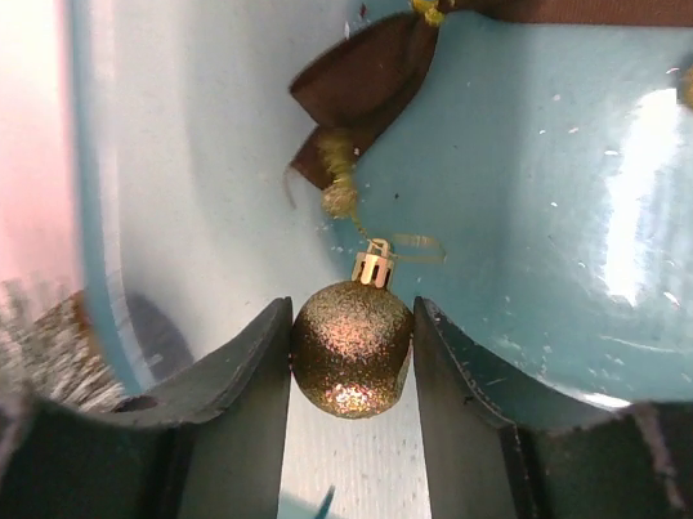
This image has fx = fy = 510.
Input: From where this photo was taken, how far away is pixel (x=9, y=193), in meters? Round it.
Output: 0.25
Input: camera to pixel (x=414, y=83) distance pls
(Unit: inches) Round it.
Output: 6
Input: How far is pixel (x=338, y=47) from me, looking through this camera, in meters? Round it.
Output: 0.16
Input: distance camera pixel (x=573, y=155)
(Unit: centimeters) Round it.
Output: 16
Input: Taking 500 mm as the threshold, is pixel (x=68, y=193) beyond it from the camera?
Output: No.
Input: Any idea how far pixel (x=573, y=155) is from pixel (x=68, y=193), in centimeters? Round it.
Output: 22
